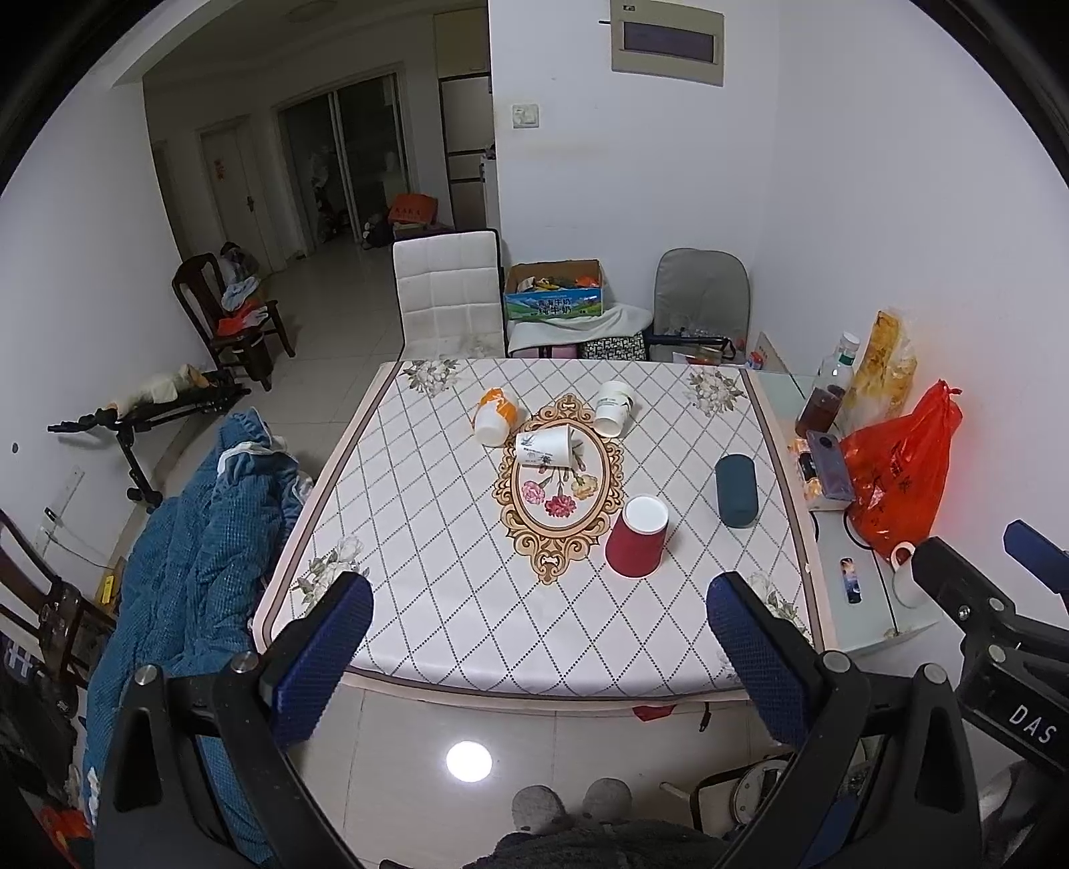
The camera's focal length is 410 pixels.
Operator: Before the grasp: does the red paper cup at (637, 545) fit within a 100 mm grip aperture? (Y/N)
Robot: Y
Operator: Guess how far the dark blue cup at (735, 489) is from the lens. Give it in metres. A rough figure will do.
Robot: The dark blue cup at (735, 489) sits about 0.60 m away.
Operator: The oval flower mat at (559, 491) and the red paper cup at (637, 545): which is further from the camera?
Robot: My answer is the oval flower mat.
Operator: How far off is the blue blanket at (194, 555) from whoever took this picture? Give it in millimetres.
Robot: It's about 899 mm away.
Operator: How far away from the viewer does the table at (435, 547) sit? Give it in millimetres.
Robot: Around 609 mm.
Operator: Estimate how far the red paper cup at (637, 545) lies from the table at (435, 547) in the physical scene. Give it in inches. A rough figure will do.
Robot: It comes to 12 in.
